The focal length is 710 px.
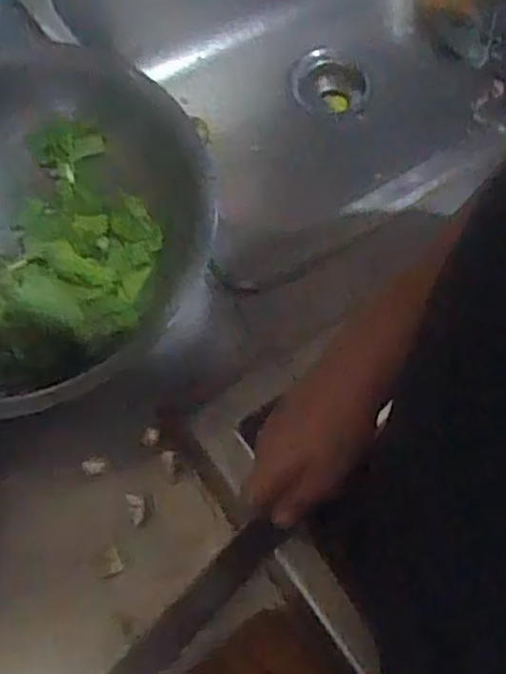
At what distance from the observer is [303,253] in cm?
62.2

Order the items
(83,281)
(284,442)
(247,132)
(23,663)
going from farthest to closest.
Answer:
(247,132)
(83,281)
(23,663)
(284,442)

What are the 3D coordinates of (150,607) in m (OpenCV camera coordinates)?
(-0.072, 0.195, 0.514)

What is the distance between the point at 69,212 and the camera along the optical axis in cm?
62.7

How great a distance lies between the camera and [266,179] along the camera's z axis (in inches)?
37.08

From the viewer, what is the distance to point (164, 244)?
61.5cm

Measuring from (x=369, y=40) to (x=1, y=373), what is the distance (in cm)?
72.1

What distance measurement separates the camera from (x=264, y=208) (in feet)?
3.095

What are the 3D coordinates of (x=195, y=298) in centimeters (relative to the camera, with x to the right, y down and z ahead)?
(-4.5, -3.1, 60.3)

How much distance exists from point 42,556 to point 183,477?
0.117 metres

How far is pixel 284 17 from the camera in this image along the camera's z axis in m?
0.991

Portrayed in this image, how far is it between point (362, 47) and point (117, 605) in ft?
2.660

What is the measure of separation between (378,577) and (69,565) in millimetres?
241

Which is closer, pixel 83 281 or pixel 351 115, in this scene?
pixel 83 281

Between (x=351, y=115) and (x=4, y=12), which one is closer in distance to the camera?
(x=4, y=12)

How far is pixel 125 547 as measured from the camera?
0.533m

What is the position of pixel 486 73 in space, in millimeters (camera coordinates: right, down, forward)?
(335, -375, 999)

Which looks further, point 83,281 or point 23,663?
point 83,281

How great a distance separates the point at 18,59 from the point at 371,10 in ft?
1.872

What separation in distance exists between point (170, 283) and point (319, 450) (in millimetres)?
248

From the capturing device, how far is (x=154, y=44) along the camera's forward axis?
3.186 feet

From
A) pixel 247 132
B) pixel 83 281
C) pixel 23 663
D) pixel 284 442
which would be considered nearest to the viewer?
pixel 284 442

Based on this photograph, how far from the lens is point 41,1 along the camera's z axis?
0.773 m
